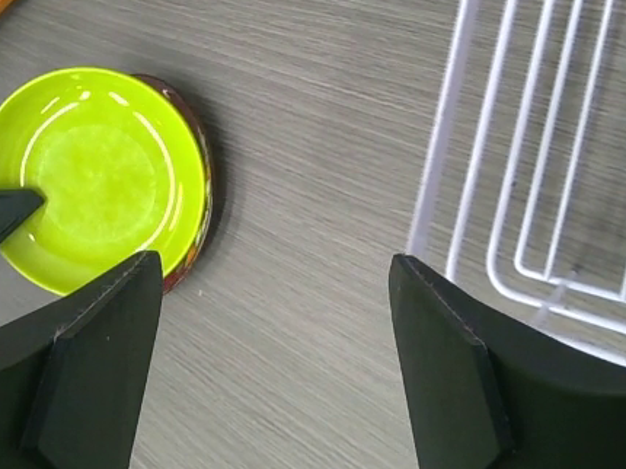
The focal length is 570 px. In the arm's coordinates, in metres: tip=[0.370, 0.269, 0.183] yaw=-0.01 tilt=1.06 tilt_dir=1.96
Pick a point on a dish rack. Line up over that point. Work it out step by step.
Dish rack: at (583, 204)
Spot straight below the gripper: (463, 249)
Gap right in the picture ≈ 0.054 m
Gap up in the picture ≈ 0.022 m
Picture right, in the arm's axes = (cos(yaw), sin(yaw)) = (cos(-0.01), sin(-0.01)) = (1.000, -0.010)
Picture up, in the arm's axes = (-sin(yaw), cos(yaw)) = (0.010, 1.000)
Move = gap right × picture right + gap up × picture up = 0.054 × (1.000, -0.010) + 0.022 × (0.010, 1.000) = (0.054, 0.021) m
New position = tip + move = (0.370, 0.269) + (0.054, 0.021) = (0.424, 0.290) m
Distance to move = √(0.054² + 0.021²) = 0.058 m
Lined up to begin with (within 0.02 m)? 0.058 ≥ 0.02, so no
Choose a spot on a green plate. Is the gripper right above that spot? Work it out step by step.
Green plate: at (92, 137)
Spot straight below the gripper: (463, 249)
Gap right in the picture ≈ -0.230 m
Gap up in the picture ≈ 0.069 m
Picture right, in the arm's axes = (cos(yaw), sin(yaw)) = (cos(-0.01), sin(-0.01)) = (1.000, -0.010)
Picture up, in the arm's axes = (-sin(yaw), cos(yaw)) = (0.010, 1.000)
Move = gap right × picture right + gap up × picture up = -0.230 × (1.000, -0.010) + 0.069 × (0.010, 1.000) = (-0.229, 0.071) m
New position = tip + move = (0.370, 0.269) + (-0.229, 0.071) = (0.141, 0.340) m
Distance to move = √((-0.229)² + 0.071²) = 0.240 m
Lined up (within 0.02 m)? 0.240 ≥ 0.02, so no
